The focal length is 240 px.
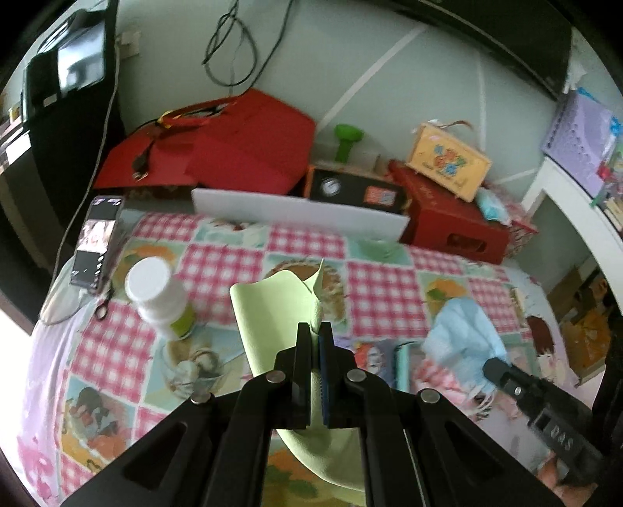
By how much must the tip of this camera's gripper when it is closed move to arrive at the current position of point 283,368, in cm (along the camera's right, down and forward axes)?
(-1.0, 0.4, -4.3)

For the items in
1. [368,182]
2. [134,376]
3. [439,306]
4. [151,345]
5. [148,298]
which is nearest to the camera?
[148,298]

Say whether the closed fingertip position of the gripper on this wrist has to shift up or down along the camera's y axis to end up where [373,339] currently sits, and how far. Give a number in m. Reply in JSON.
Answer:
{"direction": "down", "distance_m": 0.056}

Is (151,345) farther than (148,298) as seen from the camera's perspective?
Yes

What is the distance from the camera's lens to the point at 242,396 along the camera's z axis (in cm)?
6.7

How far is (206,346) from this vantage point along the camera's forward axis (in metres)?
0.254

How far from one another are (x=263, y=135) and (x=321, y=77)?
0.898 ft

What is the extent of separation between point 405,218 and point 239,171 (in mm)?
311

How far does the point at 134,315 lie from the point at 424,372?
0.381m

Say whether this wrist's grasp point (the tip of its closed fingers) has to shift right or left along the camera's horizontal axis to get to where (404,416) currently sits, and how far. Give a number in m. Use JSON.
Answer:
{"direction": "right", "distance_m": 0.031}

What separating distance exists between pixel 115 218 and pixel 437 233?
626mm

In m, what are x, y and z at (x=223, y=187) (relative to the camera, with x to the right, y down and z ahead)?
(-0.156, -0.146, 0.391)

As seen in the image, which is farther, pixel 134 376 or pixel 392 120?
pixel 392 120

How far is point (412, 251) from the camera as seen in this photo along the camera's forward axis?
406mm

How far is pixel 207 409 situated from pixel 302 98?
663 mm

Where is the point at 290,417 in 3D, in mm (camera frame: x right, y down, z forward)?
(-6, 47, 65)

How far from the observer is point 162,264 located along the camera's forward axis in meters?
0.194

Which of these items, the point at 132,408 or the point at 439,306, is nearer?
the point at 132,408

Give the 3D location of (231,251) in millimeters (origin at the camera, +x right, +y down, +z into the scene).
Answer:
(-117, -25, 341)

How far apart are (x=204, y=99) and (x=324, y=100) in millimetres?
326

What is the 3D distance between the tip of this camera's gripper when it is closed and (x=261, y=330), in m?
0.028

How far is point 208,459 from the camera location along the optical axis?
46 mm

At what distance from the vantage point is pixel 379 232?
1.432 feet

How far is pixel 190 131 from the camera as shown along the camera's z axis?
44.3 centimetres

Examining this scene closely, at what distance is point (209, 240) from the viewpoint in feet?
1.137

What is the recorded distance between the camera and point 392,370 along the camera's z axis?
0.866 feet

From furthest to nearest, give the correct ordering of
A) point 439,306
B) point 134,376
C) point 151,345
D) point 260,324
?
point 439,306 > point 151,345 > point 134,376 > point 260,324
